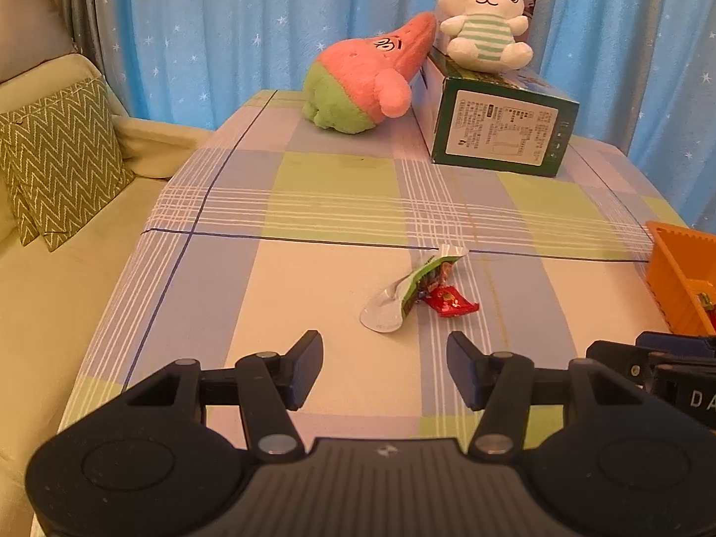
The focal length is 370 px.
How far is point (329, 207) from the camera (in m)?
0.40
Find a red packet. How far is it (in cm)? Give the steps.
Pixel: (446, 300)
Edges: (431, 291), (466, 314)
Size in the image = √((466 − 431)² + (314 − 291)²) = 42 px
Actual size ≈ 3.5 cm
Distance from the camera = focal length × actual size ÷ size in the image = 370 × 3.5 ÷ 42 = 30.8 cm
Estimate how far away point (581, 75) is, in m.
0.73
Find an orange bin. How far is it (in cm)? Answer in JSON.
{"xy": [689, 262], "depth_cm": 38.0}
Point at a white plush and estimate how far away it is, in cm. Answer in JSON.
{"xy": [483, 1], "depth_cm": 40.3}
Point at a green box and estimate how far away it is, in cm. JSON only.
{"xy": [510, 121], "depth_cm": 47.0}
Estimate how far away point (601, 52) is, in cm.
65.8
